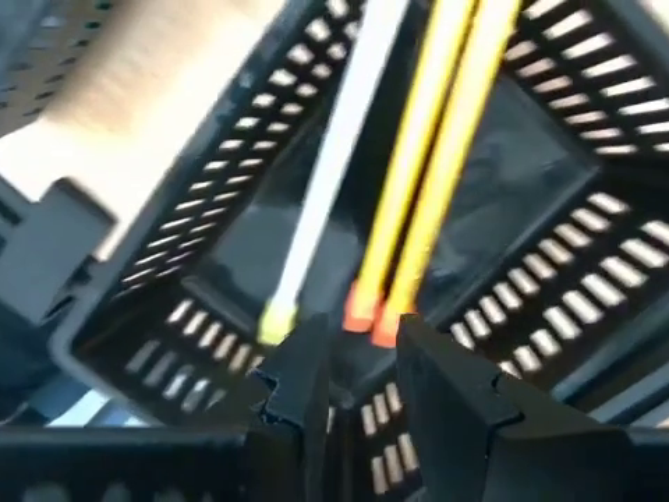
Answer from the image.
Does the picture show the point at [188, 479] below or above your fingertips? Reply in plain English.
In the picture, the point at [188, 479] is below the fingertips.
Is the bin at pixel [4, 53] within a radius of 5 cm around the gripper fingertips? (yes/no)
no
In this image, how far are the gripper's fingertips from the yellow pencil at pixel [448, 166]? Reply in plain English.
Distance from the claw tips to the yellow pencil at pixel [448, 166] is estimated at 4.6 cm.
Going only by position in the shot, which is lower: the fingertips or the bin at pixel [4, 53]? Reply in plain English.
The fingertips are lower in the shot.
